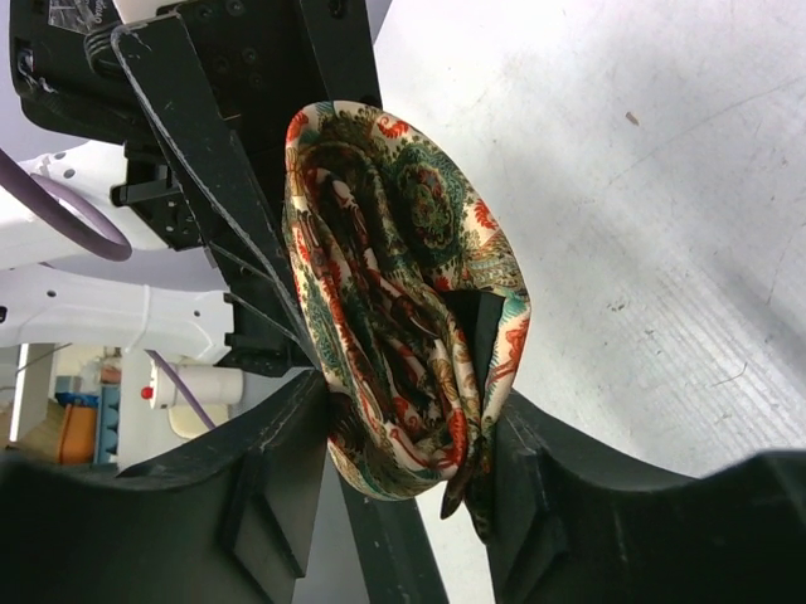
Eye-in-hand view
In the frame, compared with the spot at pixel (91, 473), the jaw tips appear higher.
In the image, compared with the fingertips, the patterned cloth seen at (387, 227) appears higher.
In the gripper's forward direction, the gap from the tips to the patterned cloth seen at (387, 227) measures 1.6cm.
